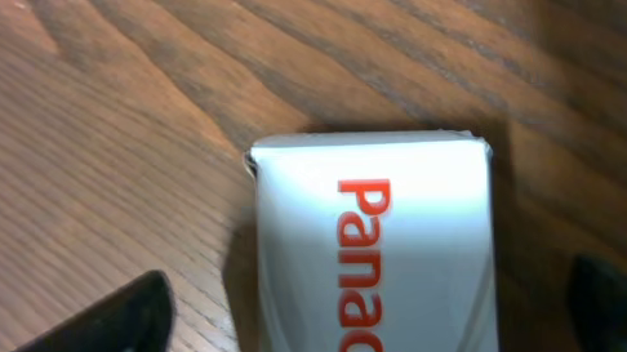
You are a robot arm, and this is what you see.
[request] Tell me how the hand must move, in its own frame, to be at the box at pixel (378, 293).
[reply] 0.004 metres to the right, 0.012 metres up and 0.011 metres back
